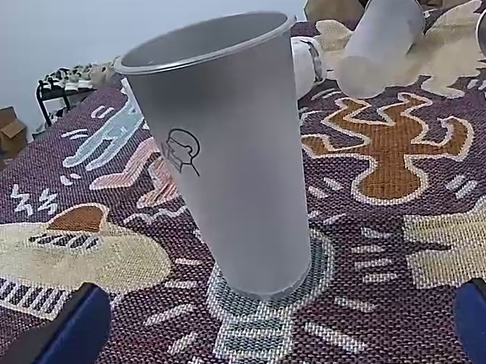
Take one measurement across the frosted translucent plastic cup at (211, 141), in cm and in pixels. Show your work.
Actual span: about 14.4 cm
Opposite edges: (202, 22), (223, 274)
Span in pixels = sqrt((223 - 202)^2 + (274 - 22)^2) = 253 px
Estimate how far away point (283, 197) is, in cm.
21.7
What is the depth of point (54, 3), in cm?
202.2
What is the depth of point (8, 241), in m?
0.344
